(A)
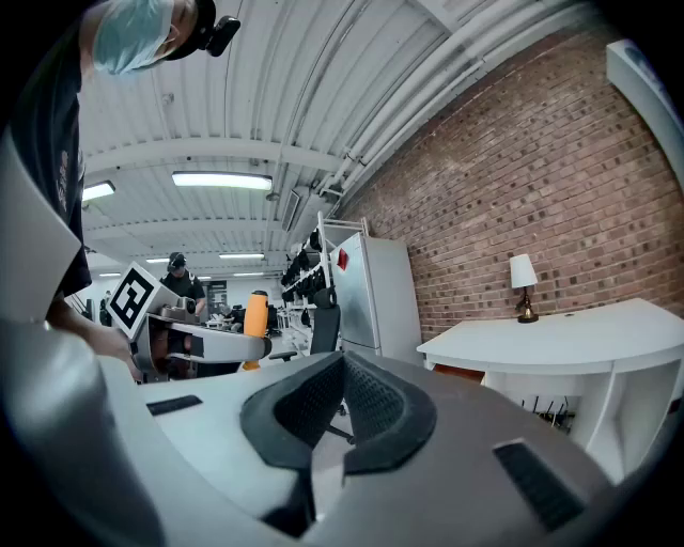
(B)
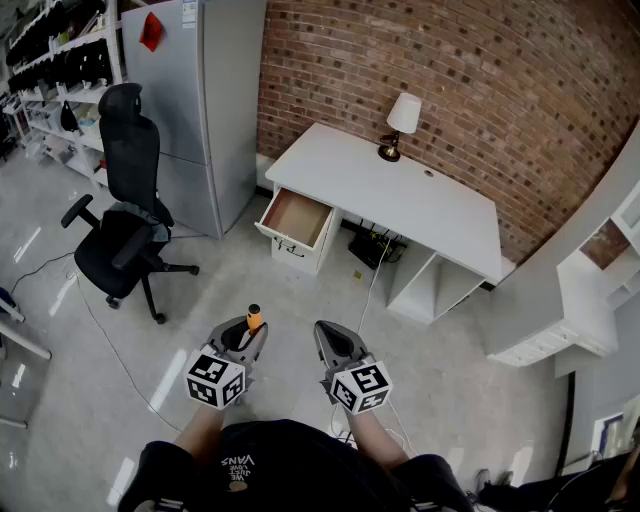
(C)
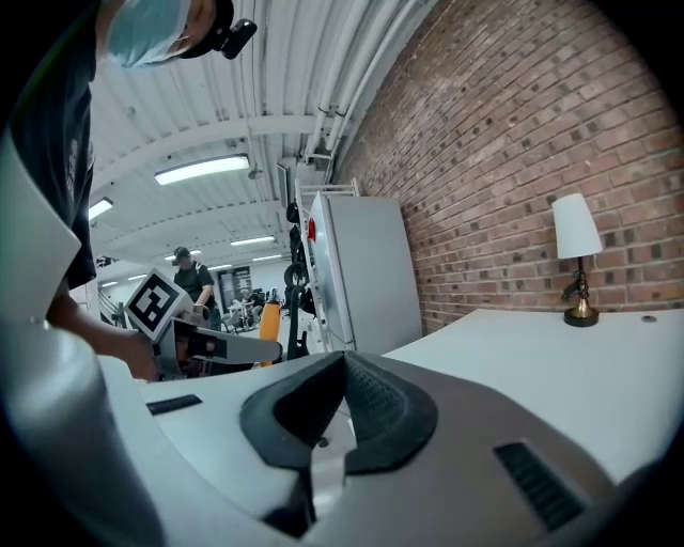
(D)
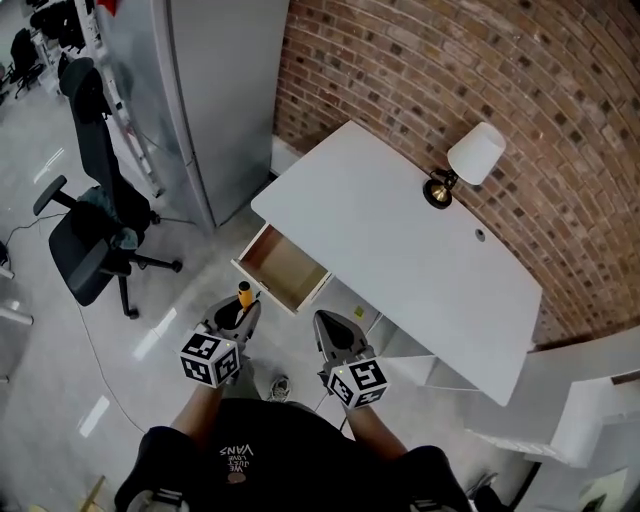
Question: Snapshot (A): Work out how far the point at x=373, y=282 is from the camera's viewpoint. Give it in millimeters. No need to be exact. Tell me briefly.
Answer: 1169 mm or so.

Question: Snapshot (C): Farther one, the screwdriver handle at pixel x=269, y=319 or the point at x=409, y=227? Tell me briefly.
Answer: Farther: the point at x=409, y=227

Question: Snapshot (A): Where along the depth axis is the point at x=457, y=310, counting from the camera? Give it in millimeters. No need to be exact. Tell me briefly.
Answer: The camera is 1100 mm from the point at x=457, y=310.

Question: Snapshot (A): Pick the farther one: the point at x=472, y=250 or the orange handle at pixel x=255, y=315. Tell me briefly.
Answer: The point at x=472, y=250 is further.

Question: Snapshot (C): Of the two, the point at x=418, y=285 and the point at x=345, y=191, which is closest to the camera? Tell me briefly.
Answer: The nearer one is the point at x=418, y=285.

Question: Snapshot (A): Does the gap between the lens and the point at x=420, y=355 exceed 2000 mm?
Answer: No.

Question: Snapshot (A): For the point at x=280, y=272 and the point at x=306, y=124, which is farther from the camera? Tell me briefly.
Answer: The point at x=280, y=272 is further away.

